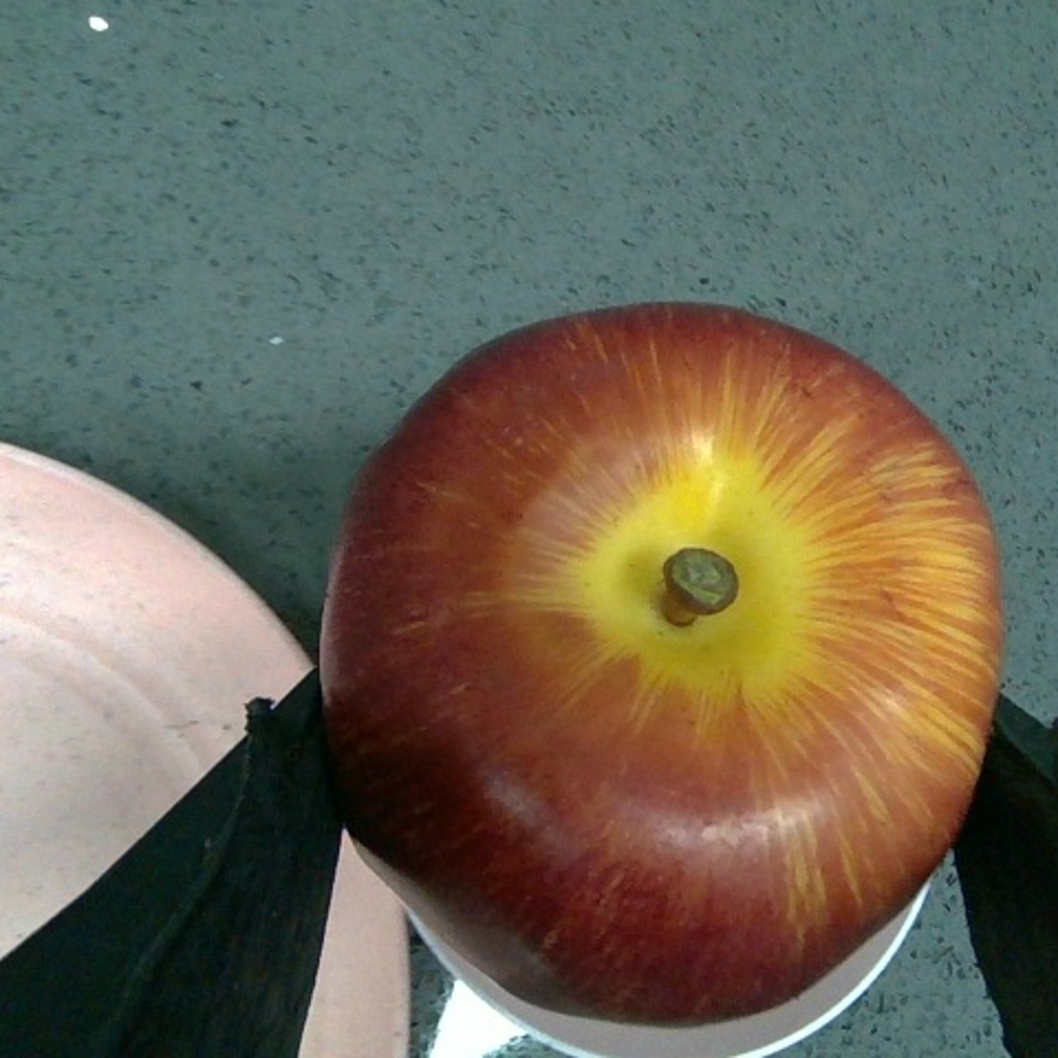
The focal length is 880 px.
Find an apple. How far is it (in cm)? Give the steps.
Pixel: (662, 627)
Opposite edges: (608, 1016), (710, 307)
Size in the image = sqrt((710 - 608)**2 + (1016 - 307)**2) = 716 px
Real size ~ 7.0 cm
Distance = focal length * real size / size in the image = 880 * 7.0 / 716 = 8.6 cm
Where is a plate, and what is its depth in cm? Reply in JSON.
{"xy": [58, 660], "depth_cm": 18.5}
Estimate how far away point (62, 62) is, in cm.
24.0
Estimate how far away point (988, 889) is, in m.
0.087
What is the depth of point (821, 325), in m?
0.268
